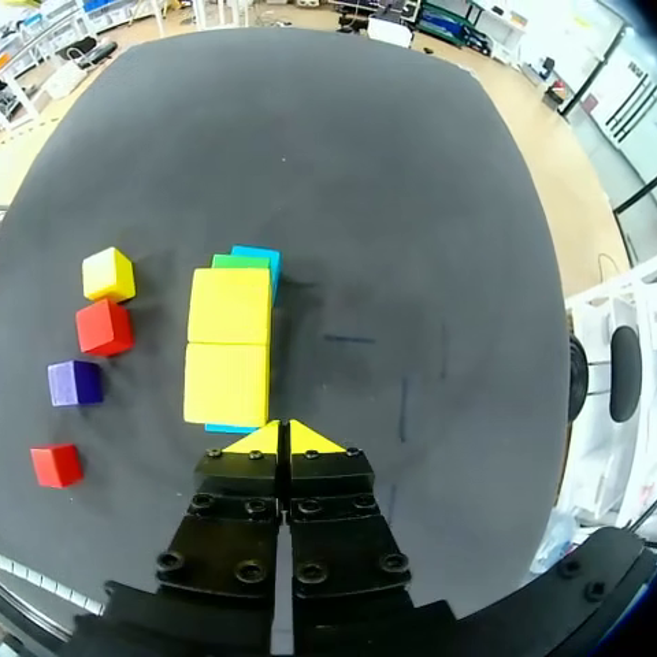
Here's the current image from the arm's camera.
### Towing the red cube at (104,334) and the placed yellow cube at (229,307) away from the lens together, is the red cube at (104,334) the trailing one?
No.

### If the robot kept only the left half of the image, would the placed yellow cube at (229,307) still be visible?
Yes.

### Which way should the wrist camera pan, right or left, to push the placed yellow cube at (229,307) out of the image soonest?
Right.

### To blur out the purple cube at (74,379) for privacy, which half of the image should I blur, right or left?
Left.

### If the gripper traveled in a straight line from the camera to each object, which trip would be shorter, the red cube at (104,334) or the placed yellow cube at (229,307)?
The placed yellow cube.

